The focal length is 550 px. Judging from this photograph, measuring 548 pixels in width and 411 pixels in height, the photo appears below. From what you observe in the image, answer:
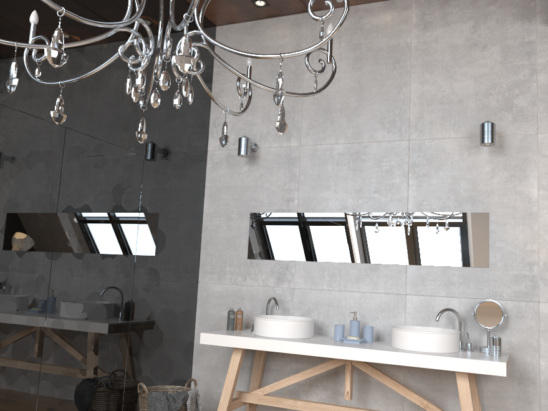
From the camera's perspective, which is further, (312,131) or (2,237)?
(312,131)

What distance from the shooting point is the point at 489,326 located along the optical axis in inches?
140

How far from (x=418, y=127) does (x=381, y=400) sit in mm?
1979

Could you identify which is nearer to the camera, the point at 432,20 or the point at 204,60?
the point at 432,20

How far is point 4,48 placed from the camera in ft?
9.68

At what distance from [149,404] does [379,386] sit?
5.20 feet

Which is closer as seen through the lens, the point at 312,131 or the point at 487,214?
the point at 487,214

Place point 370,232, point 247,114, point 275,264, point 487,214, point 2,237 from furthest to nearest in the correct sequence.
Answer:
point 247,114, point 275,264, point 370,232, point 487,214, point 2,237

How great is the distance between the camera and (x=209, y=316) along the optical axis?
4552 millimetres

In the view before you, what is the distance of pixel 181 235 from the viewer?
14.5ft

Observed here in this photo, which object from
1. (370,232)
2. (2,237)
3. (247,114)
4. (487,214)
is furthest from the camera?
(247,114)

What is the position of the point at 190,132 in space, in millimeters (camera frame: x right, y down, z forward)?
(-684, -598, 4551)

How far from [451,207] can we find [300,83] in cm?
158

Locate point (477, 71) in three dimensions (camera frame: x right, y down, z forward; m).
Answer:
(1.46, -0.96, 3.93)

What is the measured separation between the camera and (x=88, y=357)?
137 inches

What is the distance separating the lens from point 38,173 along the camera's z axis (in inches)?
124

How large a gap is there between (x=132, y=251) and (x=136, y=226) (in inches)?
6.9

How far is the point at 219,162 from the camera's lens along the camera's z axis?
15.5ft

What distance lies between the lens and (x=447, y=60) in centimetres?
403

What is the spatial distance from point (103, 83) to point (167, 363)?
2118mm

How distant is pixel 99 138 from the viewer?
359 centimetres

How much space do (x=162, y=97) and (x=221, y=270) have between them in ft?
4.78

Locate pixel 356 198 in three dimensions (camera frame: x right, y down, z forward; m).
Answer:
(0.62, -0.05, 4.17)
